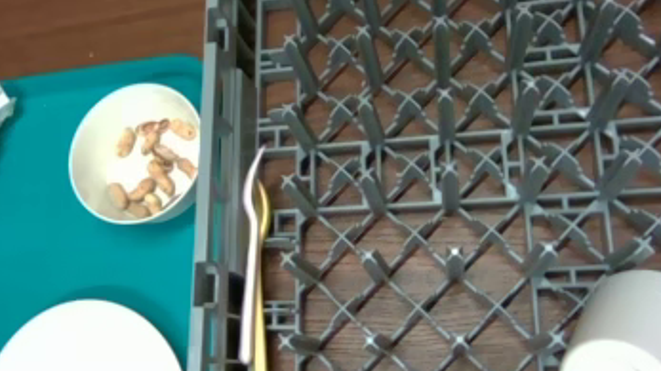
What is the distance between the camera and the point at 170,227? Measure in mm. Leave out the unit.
515
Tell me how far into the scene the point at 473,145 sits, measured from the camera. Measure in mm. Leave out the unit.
480
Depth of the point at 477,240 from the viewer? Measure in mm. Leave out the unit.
459
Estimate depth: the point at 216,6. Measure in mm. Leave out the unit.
451
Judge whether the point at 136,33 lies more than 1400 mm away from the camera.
No
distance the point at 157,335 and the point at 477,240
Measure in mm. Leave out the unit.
254
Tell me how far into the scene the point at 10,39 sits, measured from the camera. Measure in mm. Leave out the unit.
620
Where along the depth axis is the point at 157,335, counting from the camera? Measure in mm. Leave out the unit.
470
